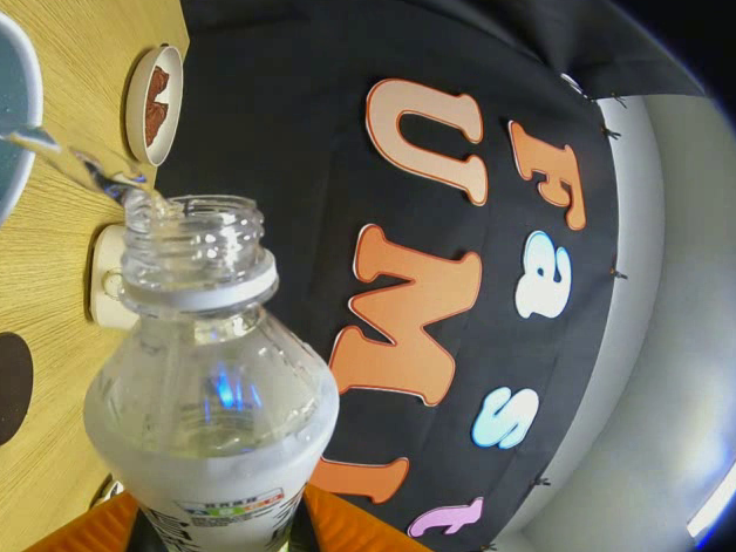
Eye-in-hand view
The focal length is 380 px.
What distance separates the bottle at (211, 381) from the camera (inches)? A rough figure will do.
3 inches
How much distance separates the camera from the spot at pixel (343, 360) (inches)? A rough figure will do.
28 inches
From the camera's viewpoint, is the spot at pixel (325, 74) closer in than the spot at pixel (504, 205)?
Yes
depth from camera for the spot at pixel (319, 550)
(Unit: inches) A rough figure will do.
3 inches
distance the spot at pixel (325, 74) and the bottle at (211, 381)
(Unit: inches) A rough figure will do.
33 inches
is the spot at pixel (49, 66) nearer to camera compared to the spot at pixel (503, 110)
Yes
